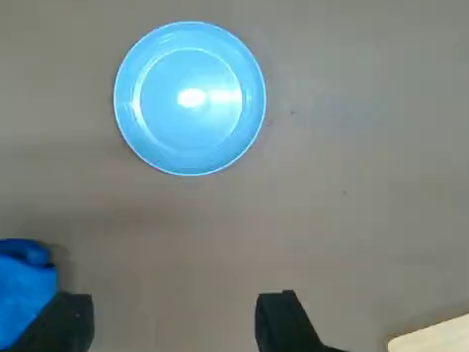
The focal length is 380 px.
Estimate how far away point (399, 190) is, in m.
0.545
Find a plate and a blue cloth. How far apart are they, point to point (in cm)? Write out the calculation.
Plate: at (191, 95), depth ≈ 51.1 cm
Blue cloth: at (15, 274), depth ≈ 51.5 cm
Offset in the image plane ≈ 33.9 cm
Depth offset = 51.5 − 51.1 = 0.4 cm
Total distance = √(offset in the image plane² + depth offset²) = √(33.9² + 0.4²) = 33.9 cm
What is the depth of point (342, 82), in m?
0.520
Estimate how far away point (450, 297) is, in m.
0.573
